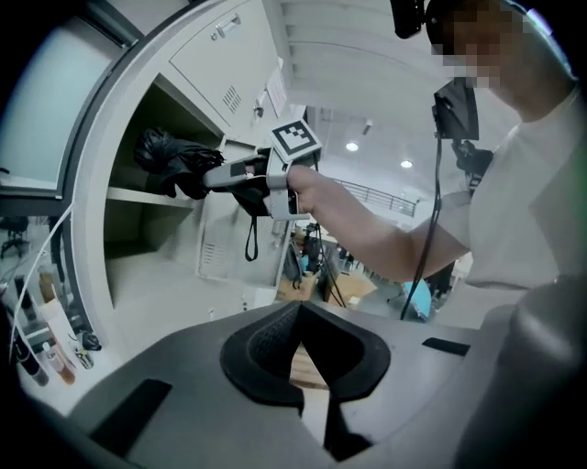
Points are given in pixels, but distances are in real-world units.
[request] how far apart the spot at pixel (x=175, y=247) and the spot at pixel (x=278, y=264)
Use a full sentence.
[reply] The distance from the spot at pixel (x=175, y=247) to the spot at pixel (x=278, y=264) is 0.362 meters.
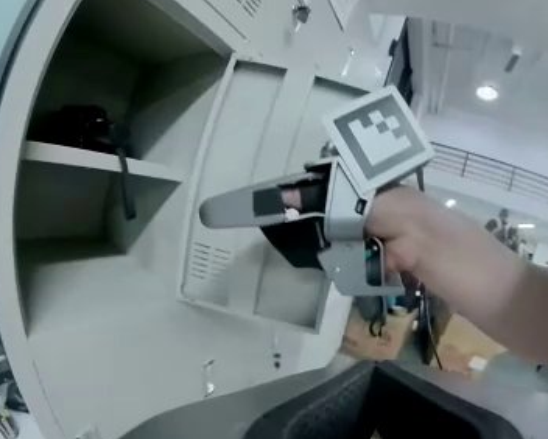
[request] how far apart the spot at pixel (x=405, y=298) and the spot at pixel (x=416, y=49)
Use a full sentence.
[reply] The distance from the spot at pixel (x=405, y=298) to the spot at pixel (x=416, y=49) is 4.632 meters.
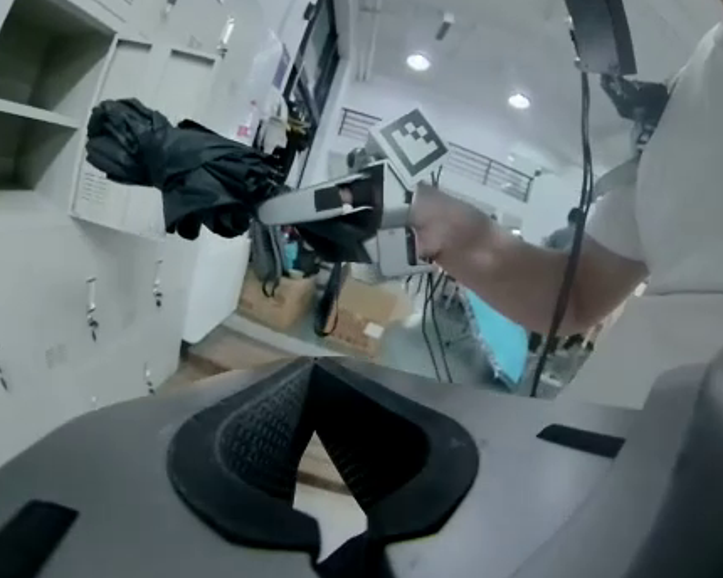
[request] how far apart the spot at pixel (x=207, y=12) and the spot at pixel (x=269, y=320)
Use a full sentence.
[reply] The distance from the spot at pixel (x=207, y=12) to the spot at pixel (x=269, y=320) is 1.598 meters.
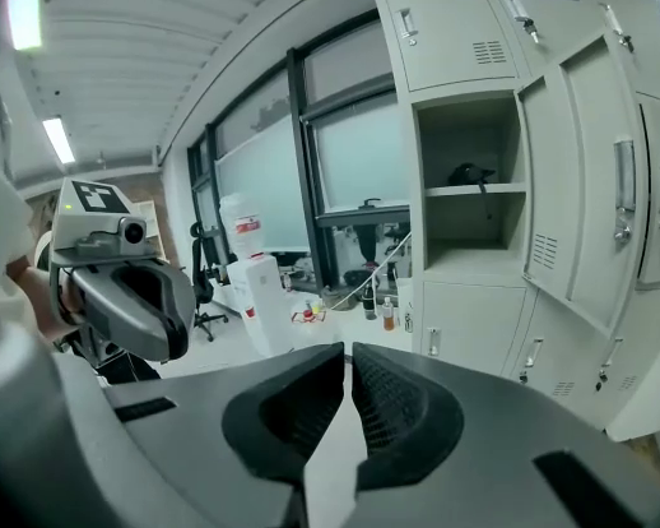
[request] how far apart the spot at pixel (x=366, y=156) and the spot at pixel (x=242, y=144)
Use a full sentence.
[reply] The distance from the spot at pixel (x=366, y=156) to the spot at pixel (x=242, y=144) is 1.562 meters.
